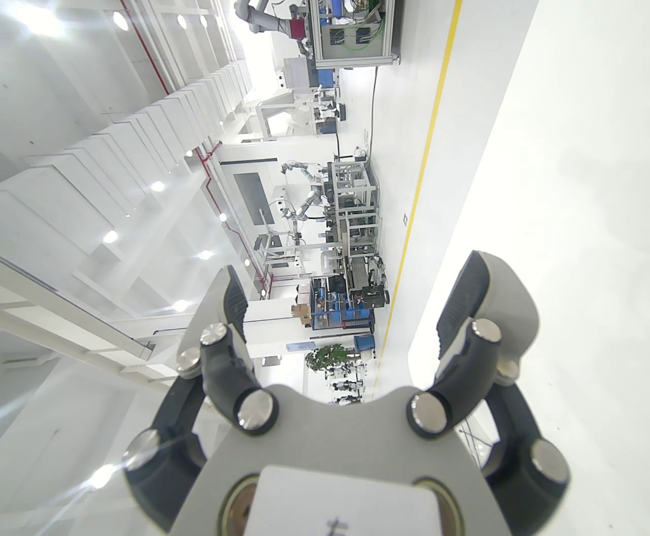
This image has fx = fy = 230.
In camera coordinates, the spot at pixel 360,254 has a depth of 4.78 meters.
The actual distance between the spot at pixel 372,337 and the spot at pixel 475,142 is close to 5.39 meters.
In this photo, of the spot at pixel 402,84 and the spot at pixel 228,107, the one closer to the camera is the spot at pixel 402,84.
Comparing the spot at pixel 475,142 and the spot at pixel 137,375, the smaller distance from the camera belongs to the spot at pixel 475,142.
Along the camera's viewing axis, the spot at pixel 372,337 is 5.91 meters out.
